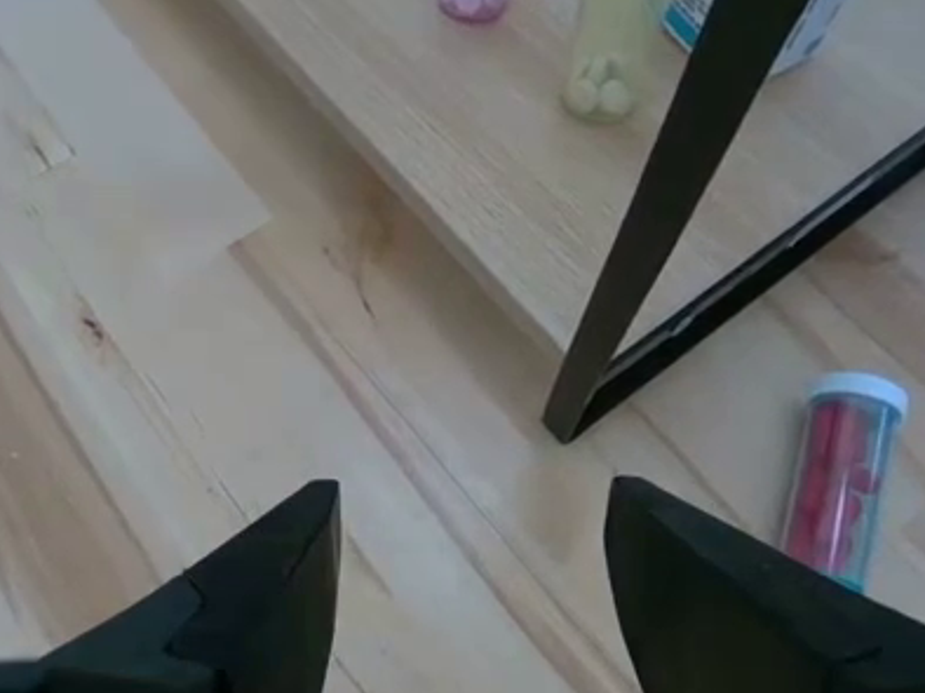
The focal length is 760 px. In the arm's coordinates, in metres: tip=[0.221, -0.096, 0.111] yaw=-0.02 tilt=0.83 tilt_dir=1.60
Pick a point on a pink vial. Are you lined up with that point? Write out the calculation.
Pink vial: pixel (836, 478)
Where the gripper would land if lowered vertically: (464, 636)
Offset right in the image ~ 0.108 m
Offset up in the image ~ 0.041 m
Image right, in the arm's axes = (cos(yaw), sin(yaw)) = (cos(-0.02), sin(-0.02)) = (1.000, -0.020)
Image up, in the arm's axes = (-sin(yaw), cos(yaw)) = (0.020, 1.000)
Move = offset right * image right + offset up * image up = 0.108 * (1.000, -0.020) + 0.041 * (0.020, 1.000) = (0.109, 0.039) m
Goal = tip + move = (0.221, -0.096) + (0.109, 0.039) = (0.330, -0.057) m
Distance to move = sqrt(0.109**2 + 0.039**2) = 0.116 m
Lined up (within 0.02 m)? 0.116 >= 0.02, so no
